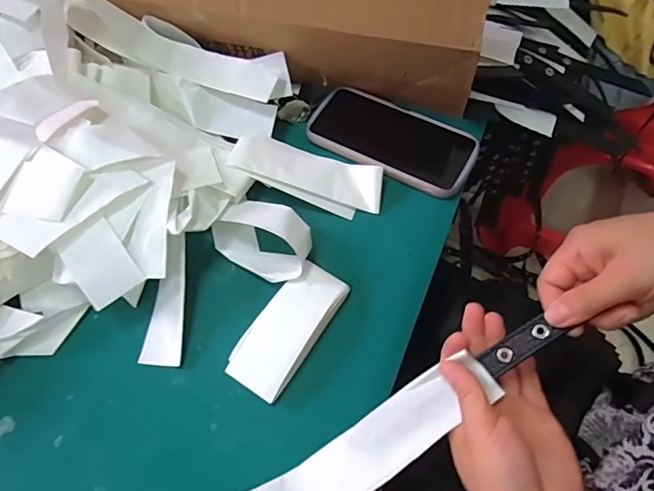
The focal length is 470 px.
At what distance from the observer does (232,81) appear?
477mm

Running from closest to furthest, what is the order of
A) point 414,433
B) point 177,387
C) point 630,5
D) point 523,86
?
point 414,433
point 177,387
point 523,86
point 630,5

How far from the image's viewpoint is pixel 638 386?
16.46 inches

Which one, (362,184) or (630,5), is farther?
(630,5)

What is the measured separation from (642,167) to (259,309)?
0.841 meters

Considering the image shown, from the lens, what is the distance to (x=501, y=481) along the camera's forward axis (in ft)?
0.906

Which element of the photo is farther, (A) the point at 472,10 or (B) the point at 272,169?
(B) the point at 272,169

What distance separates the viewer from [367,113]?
0.513 meters

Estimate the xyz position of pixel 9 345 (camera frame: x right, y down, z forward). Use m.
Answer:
(-0.265, 0.083, 0.390)

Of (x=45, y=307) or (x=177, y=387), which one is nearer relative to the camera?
(x=177, y=387)

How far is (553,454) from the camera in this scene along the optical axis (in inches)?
11.73

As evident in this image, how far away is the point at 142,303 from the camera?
16.33 inches

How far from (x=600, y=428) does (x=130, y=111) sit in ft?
1.628

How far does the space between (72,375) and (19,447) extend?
0.063 m

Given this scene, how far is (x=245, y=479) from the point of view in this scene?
345 millimetres

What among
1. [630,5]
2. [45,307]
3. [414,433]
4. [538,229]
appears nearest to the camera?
[414,433]

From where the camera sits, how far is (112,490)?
13.65 inches

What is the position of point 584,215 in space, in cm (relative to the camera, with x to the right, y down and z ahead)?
(69.8, -8.2, 126.6)

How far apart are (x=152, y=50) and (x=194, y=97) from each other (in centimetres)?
6.8

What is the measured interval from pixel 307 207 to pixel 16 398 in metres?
0.297

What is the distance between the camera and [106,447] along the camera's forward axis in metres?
0.364

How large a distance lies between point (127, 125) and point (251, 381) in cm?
25.5

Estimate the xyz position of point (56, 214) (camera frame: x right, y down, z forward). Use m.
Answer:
(-0.216, -0.025, 0.374)
